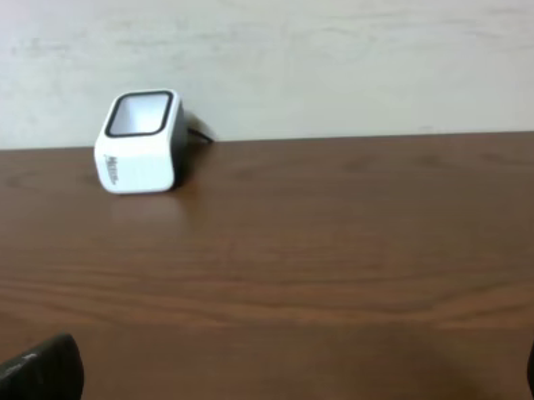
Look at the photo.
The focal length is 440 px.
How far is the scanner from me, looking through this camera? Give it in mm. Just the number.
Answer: 470
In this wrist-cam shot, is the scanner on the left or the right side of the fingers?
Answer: left
